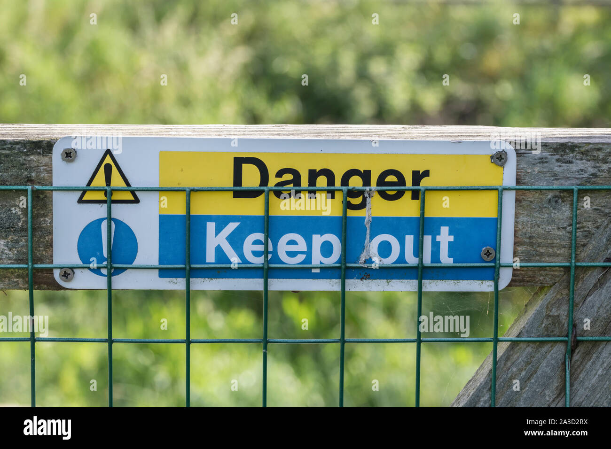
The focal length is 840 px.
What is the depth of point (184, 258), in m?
0.554
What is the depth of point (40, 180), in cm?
54.5
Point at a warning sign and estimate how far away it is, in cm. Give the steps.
Pixel: (287, 213)
Edges: (53, 213), (511, 213)
Apparent size = 511 - 53 = 458 px
Real size ≈ 30.0 cm
Distance = focal length × real size / apparent size = 840 × 30.0 / 458 = 55.0 cm
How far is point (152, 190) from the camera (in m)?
0.540
